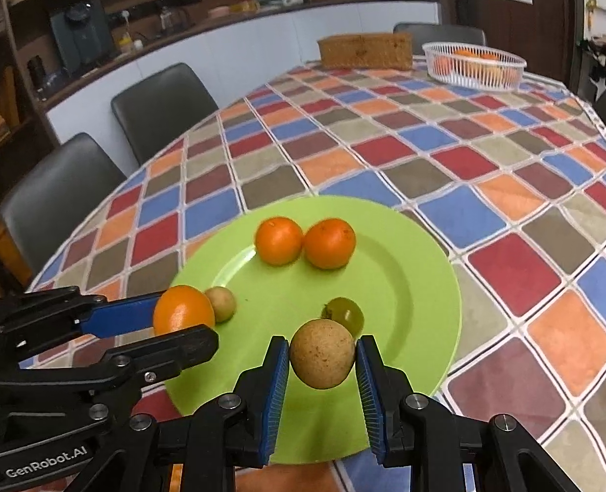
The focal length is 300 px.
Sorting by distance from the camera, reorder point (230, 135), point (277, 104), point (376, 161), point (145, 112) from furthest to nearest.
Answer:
point (145, 112) > point (277, 104) > point (230, 135) > point (376, 161)

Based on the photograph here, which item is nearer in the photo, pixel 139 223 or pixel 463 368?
pixel 463 368

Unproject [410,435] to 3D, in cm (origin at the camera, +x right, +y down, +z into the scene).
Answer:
(2.7, 4.9, 6.3)

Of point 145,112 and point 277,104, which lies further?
point 145,112

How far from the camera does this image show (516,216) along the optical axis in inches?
9.51

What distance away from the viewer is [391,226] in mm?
238

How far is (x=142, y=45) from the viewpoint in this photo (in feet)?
3.59

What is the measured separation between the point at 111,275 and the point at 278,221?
0.22m

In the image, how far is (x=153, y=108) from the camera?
2.918 feet

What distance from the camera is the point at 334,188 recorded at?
1.053ft

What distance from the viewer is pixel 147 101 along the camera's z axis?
871 millimetres

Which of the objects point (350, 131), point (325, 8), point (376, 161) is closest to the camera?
point (376, 161)

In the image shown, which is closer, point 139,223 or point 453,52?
point 139,223

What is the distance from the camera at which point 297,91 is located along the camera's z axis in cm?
63.8

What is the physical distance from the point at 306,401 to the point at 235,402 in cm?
10.3

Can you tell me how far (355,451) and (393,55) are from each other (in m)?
0.84

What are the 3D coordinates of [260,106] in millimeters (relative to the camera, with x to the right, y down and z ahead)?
(-94, -302, 605)

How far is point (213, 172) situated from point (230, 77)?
1.12 m

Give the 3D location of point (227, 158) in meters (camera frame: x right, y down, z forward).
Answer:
(-0.117, -0.134, 0.441)

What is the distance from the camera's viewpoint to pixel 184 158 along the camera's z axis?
0.49m

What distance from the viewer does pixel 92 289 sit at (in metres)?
0.29

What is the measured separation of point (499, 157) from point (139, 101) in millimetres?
1049

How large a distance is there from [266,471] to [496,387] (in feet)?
0.49
